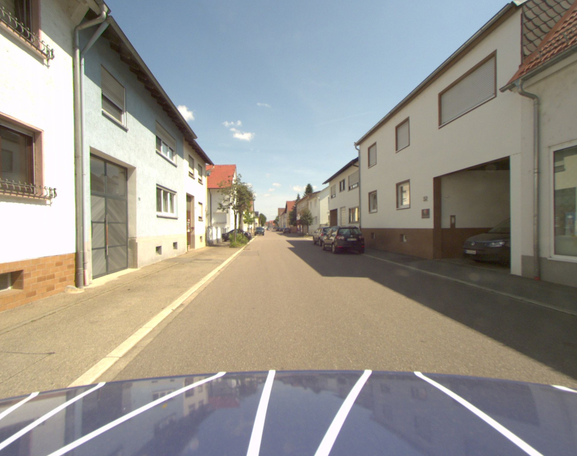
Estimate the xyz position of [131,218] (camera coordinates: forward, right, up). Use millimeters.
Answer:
(9606, -5529, 315)

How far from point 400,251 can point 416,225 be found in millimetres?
1949

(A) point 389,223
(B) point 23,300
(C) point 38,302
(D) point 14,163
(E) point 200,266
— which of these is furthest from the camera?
(A) point 389,223

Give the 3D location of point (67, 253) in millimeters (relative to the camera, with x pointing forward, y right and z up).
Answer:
(6193, -5091, -580)

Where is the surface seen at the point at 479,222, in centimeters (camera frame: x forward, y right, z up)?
(1221, 779, 24)

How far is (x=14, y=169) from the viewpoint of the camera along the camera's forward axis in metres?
6.15

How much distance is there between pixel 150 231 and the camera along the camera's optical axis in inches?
432

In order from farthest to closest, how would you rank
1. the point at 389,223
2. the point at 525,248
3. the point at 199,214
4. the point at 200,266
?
the point at 199,214 > the point at 389,223 > the point at 200,266 > the point at 525,248

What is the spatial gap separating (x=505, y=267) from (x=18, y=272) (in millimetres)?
12225

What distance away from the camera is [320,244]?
23.0 meters

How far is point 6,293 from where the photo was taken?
484 centimetres

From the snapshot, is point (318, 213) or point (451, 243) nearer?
point (451, 243)

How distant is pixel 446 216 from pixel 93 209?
12782mm

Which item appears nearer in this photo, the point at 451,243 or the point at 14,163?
the point at 14,163

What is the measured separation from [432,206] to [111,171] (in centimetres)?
1248

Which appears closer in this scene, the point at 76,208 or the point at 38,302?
the point at 38,302

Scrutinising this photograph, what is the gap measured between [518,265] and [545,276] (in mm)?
729

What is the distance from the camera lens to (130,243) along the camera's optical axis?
9.59m

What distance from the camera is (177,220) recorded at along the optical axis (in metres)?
14.5

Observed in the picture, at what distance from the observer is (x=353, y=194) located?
23743 mm

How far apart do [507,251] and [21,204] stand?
1228 cm

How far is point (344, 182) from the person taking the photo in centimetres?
2667

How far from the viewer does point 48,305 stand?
551 centimetres
